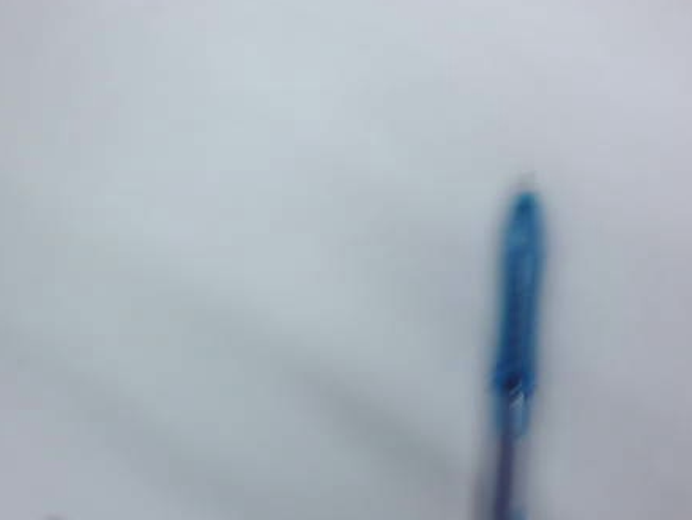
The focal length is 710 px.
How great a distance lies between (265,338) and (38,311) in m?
0.07

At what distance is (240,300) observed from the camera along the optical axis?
206 mm

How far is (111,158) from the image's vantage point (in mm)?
206

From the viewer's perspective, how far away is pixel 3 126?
21.1 cm

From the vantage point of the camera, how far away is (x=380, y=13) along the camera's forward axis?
189 mm

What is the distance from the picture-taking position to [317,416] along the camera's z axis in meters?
0.21

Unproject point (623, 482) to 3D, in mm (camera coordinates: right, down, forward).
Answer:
(74, 60, 196)

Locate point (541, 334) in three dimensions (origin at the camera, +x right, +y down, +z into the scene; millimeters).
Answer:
(52, 20, 194)

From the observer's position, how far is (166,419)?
21.4 centimetres

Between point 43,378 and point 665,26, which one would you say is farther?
point 43,378

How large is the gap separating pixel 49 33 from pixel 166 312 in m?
0.09

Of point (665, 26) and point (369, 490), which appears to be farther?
point (369, 490)

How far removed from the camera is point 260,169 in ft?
0.66

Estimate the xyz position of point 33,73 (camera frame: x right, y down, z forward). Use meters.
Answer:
(-0.092, -0.055, 0.207)

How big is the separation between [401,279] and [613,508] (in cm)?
8.4

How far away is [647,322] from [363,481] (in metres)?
0.09

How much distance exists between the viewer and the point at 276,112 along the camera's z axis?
7.76 inches

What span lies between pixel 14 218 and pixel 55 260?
0.02 meters

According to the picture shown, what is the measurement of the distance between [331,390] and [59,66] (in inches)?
4.83

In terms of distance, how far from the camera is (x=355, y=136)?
195mm
